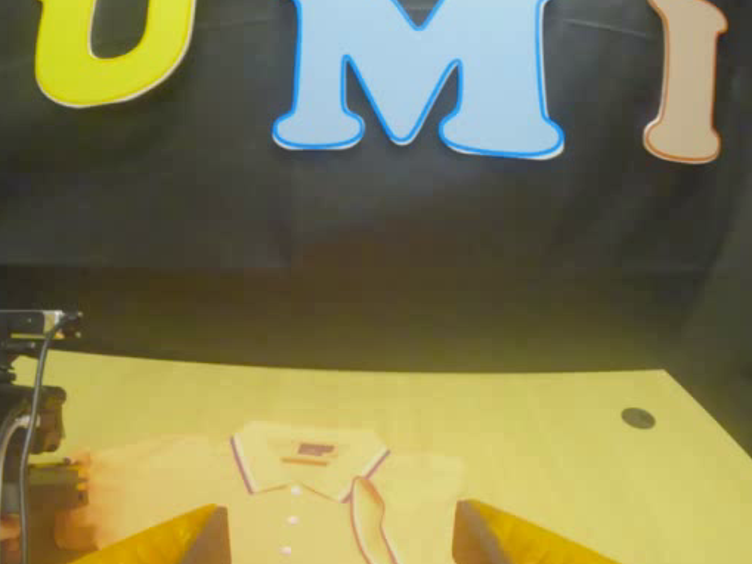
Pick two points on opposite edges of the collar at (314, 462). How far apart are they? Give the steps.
True size ≈ 15.2 cm
Edges: (235, 456), (377, 467)
Size in pixels = sqrt((377 - 235)^2 + (467 - 456)^2) = 142 px
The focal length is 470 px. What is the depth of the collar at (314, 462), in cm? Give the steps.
Distance from the camera = focal length * true size / size in pixels = 470 * 15.2 / 142 = 50.3 cm
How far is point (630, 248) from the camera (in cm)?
56.5
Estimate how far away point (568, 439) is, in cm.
51.9
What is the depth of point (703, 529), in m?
0.34
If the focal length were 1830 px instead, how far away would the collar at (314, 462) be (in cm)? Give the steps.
Distance from the camera = focal length * true size / size in pixels = 1830 * 15.2 / 142 = 195.9 cm
